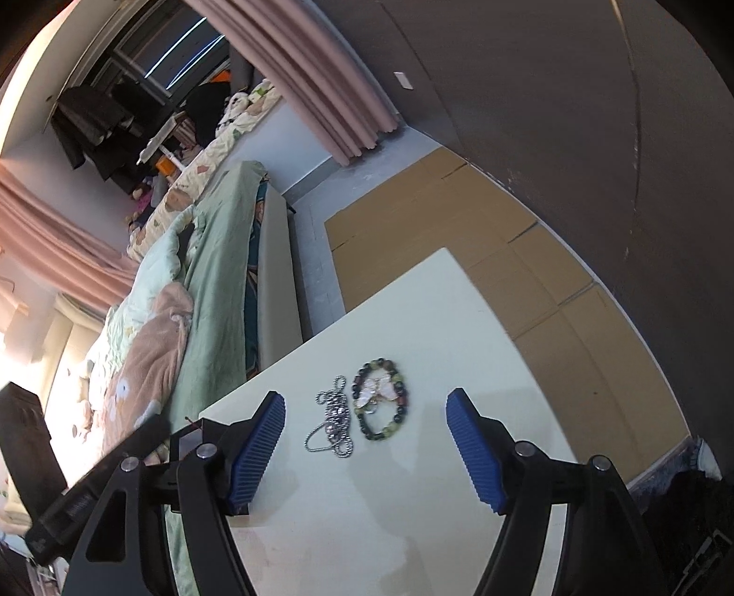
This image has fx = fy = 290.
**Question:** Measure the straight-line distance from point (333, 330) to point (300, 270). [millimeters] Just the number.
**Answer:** 1011

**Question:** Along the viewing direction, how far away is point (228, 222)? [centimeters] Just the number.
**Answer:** 88.2

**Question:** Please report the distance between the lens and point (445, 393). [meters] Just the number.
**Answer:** 0.215

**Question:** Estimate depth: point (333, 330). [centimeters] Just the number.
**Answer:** 32.1

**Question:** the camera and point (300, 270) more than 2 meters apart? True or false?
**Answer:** false

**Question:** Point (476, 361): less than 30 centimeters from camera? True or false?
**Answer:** true

